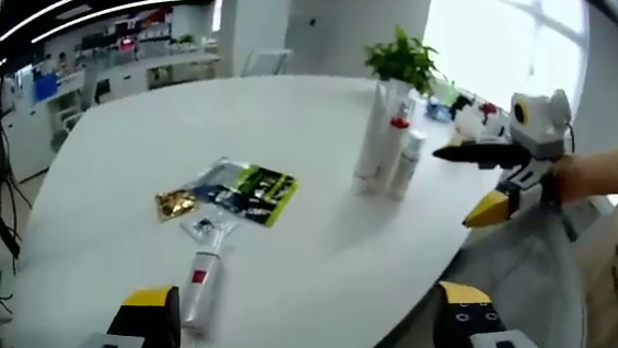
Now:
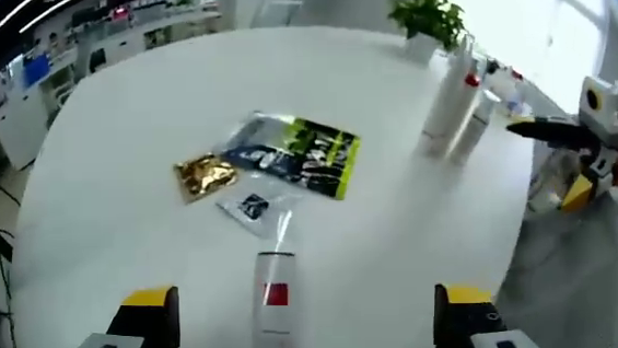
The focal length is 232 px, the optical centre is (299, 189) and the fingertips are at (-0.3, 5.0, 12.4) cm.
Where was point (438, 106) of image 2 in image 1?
[364, 150]
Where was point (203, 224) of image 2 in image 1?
[169, 239]
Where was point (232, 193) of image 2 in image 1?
[192, 217]
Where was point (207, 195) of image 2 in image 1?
[175, 217]
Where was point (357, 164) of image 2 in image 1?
[290, 201]
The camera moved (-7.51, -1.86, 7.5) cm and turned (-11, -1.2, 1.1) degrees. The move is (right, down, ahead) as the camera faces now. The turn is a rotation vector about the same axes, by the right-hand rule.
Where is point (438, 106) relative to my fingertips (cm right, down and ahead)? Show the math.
Same point in image 1: (364, 150)
Lens distortion: too large to triangulate
Estimated depth ≈ 24.7 cm
Right of the camera ≈ 17.8 cm
Down from the camera ≈ -10.7 cm
From the fingertips = (right, down, depth) − fingertips = (17.8, -10.7, 24.7) − (-0.3, 5.0, 12.4) = (18.1, -15.7, 12.3) cm
Is that point where the fingertips would close? no
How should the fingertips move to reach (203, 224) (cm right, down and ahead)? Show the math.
Same point in image 1: (169, 239)
Lens distortion: too large to triangulate
Estimated depth ≈ 19.8 cm
Right of the camera ≈ -8.7 cm
Down from the camera ≈ 3.2 cm
From the fingertips = (right, down, depth) − fingertips = (-8.7, 3.2, 19.8) − (-0.3, 5.0, 12.4) = (-8.4, -1.8, 7.4) cm
Is that point where the fingertips would close? no
